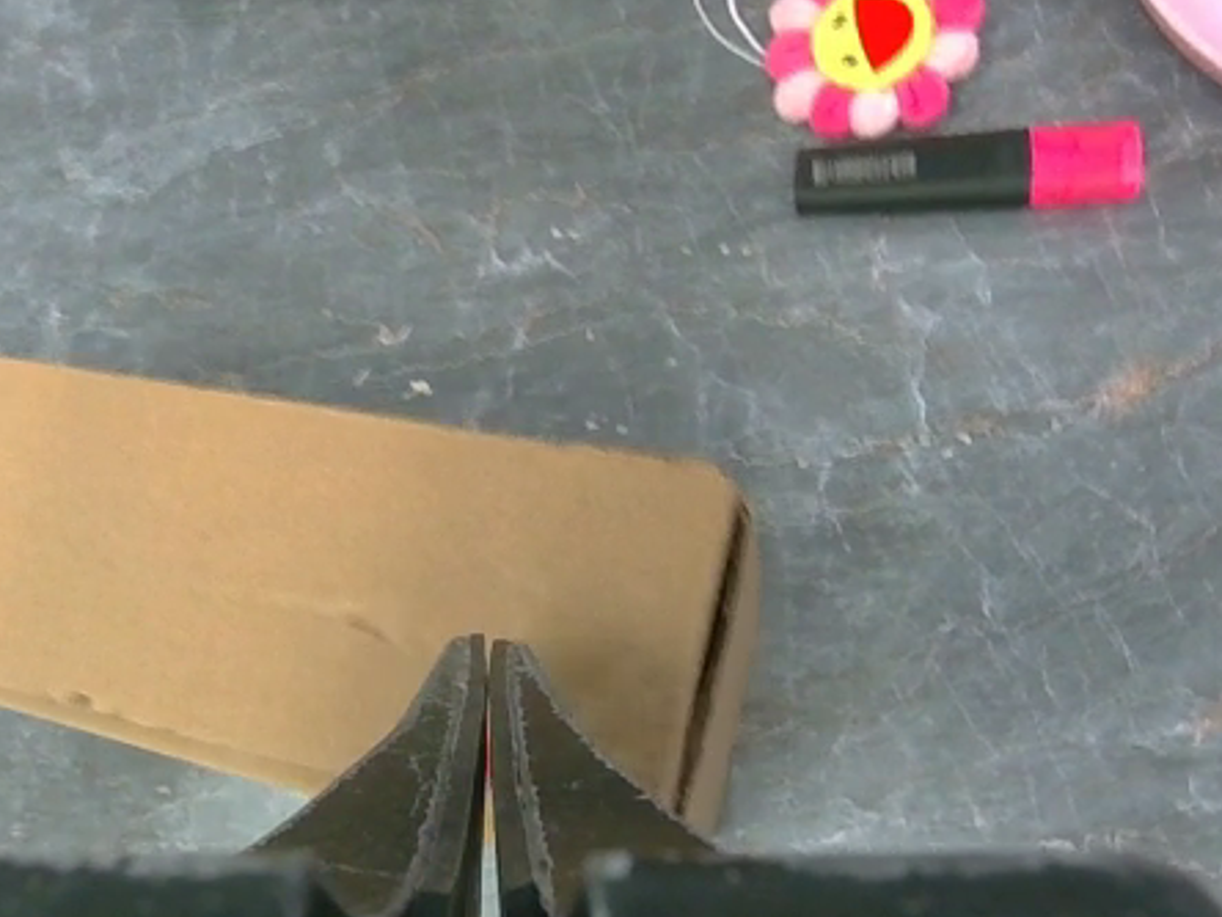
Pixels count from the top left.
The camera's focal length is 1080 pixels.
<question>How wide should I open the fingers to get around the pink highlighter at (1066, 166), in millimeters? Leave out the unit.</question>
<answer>23</answer>
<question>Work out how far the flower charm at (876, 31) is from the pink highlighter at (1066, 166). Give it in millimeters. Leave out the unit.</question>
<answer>78</answer>
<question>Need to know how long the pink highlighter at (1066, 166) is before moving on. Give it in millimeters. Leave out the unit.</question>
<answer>105</answer>
